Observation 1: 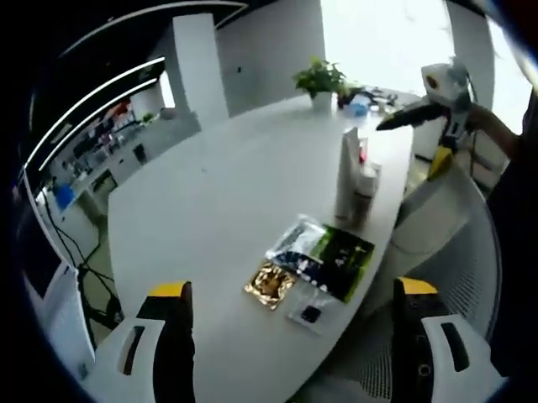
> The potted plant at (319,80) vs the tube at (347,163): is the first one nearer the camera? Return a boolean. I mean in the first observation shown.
false
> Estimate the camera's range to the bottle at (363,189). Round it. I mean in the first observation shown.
around 26 centimeters
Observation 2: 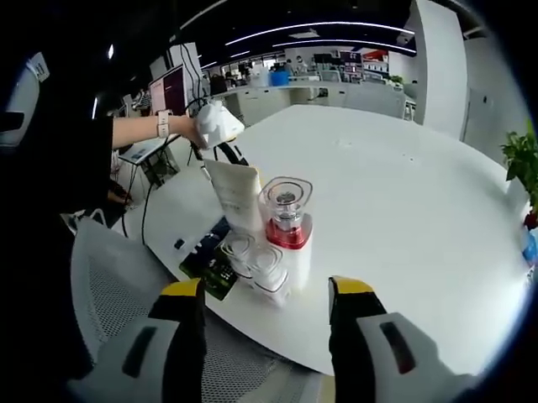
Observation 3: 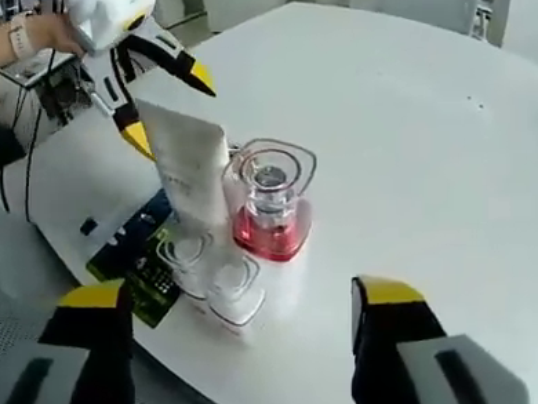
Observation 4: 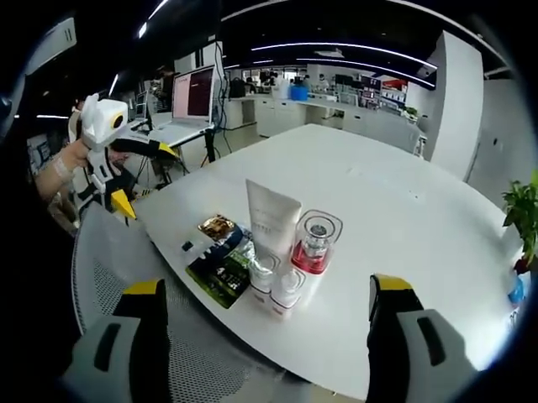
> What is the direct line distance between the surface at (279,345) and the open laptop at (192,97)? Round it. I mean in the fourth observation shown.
around 80 centimeters
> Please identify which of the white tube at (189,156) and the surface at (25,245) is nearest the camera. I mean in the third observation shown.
the white tube at (189,156)
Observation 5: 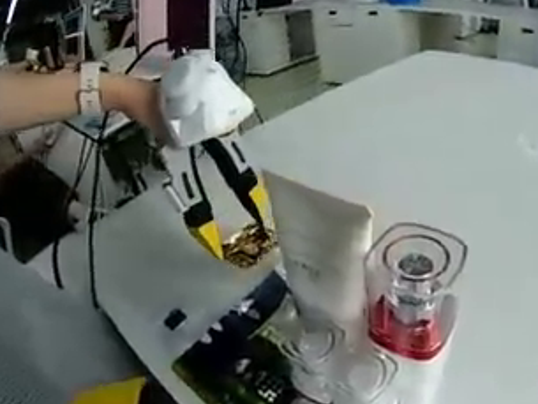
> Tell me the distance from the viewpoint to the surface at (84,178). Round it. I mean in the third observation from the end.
around 36 centimeters
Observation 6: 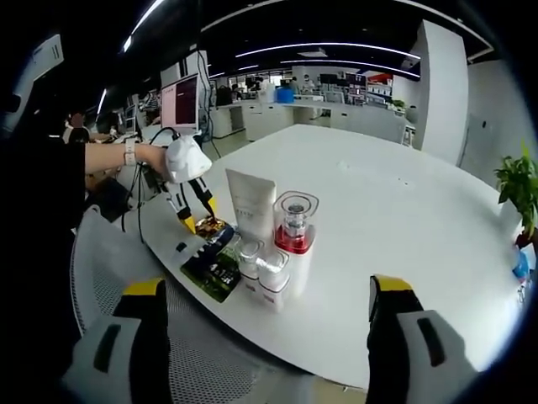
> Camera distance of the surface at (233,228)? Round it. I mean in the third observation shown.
around 15 centimeters
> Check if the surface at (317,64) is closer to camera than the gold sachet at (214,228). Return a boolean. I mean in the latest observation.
false
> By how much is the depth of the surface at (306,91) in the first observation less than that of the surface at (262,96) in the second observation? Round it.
161 centimeters
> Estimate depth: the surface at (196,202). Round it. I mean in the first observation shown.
around 44 centimeters
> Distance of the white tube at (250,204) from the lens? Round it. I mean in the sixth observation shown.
around 18 centimeters
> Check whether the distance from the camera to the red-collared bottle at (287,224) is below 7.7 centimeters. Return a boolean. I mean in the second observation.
false
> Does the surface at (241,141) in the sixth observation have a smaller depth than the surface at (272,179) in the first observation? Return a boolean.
false
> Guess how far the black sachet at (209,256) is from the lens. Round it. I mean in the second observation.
around 29 centimeters
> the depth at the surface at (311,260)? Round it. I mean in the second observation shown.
around 26 centimeters
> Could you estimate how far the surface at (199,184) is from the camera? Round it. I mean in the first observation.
around 51 centimeters
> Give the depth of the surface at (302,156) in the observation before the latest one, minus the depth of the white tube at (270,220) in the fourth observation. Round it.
42 centimeters
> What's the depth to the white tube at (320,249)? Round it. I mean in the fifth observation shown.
around 16 centimeters
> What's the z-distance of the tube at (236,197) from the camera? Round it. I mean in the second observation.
around 15 centimeters
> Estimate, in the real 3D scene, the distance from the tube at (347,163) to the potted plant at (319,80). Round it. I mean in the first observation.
around 94 centimeters
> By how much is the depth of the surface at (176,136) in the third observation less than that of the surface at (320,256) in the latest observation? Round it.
16 centimeters
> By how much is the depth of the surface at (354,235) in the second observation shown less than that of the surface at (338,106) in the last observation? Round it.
204 centimeters
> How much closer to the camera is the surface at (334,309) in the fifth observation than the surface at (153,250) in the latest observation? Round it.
15 centimeters
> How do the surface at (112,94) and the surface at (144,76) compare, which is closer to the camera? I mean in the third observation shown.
the surface at (112,94)
